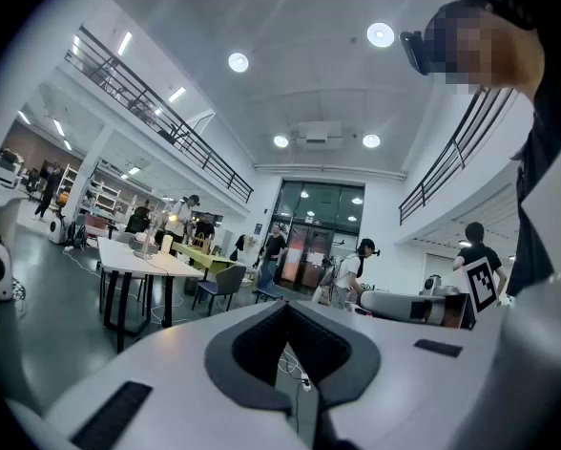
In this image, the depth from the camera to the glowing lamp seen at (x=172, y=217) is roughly 1.03 m.
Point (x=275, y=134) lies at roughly 5.31 m from the camera.
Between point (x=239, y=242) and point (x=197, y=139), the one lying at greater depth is point (x=239, y=242).
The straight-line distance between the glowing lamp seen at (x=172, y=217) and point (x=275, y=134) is 5.62 m.
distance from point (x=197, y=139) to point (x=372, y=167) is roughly 6.30 m
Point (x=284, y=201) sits 6.16 m from the camera.
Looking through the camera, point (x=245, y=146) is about 5.45 m away.
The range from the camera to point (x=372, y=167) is 5.03 m.
